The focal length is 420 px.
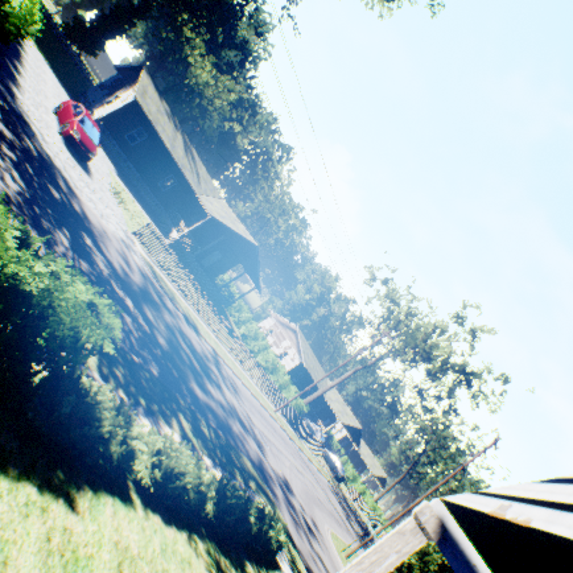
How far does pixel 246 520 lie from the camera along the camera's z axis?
1199 cm

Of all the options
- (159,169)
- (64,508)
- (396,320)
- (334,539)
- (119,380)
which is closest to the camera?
(64,508)

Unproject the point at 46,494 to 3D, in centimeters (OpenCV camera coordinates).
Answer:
(-337, 291, 633)

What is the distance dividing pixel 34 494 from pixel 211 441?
8.99 metres

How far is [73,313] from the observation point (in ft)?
20.0

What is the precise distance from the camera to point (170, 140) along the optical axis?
3718cm

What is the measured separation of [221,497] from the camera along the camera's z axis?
10.8 metres

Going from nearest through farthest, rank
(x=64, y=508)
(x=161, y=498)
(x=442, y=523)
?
(x=442, y=523)
(x=64, y=508)
(x=161, y=498)

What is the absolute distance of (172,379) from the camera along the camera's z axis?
49.6ft

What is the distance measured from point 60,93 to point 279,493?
30.2 meters

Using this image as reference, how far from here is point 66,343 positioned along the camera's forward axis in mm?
6305

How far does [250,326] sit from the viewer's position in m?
50.0

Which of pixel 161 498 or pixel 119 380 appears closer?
pixel 161 498

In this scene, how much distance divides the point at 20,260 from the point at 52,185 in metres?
11.5

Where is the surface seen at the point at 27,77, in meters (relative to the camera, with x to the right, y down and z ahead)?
(-13.87, -11.27, 22.50)

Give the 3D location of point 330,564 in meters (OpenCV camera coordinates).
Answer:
(2.20, 13.50, 21.56)

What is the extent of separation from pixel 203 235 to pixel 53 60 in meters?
21.0

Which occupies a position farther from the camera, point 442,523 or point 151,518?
point 151,518

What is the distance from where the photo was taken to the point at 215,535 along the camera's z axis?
429 inches

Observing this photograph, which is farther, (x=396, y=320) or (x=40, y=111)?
(x=396, y=320)

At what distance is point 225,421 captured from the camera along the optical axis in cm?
1856

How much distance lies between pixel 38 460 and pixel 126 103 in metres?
33.7

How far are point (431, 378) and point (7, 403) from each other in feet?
139
